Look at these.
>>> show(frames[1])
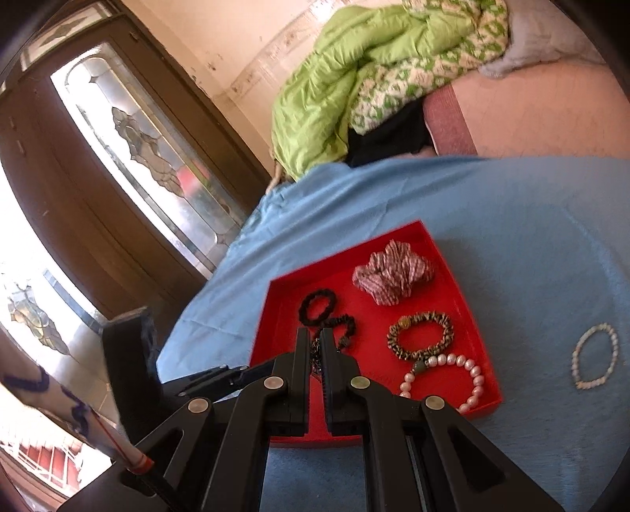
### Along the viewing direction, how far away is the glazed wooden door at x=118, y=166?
around 0.680 m

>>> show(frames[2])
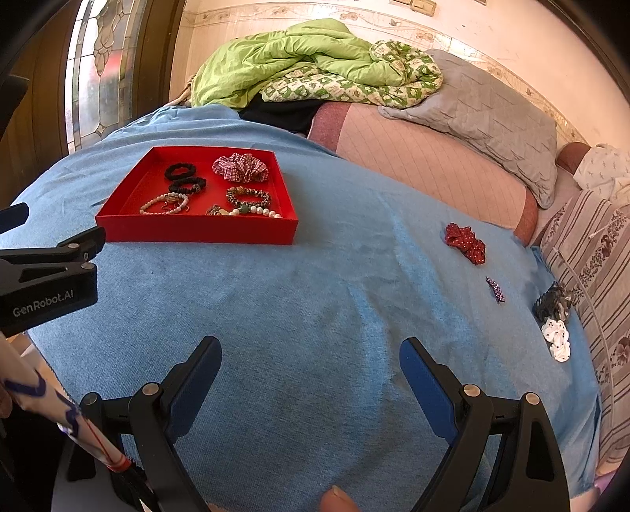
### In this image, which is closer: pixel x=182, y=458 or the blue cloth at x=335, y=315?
pixel x=182, y=458

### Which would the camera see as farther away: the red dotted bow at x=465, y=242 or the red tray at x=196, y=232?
the red dotted bow

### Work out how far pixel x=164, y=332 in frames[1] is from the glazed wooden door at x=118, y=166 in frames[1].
around 0.725 m

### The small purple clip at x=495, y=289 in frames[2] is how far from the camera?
around 0.317 m

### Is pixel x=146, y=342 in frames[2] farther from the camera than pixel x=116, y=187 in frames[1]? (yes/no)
no

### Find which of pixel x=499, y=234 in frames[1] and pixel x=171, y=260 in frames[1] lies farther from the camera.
pixel x=171, y=260 in frames[1]

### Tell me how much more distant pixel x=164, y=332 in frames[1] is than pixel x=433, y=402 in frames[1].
around 0.791 m

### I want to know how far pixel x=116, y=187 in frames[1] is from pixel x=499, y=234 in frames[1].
around 1.133 m

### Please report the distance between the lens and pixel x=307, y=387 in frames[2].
around 0.160 m

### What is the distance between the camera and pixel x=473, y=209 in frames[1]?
around 0.282 m

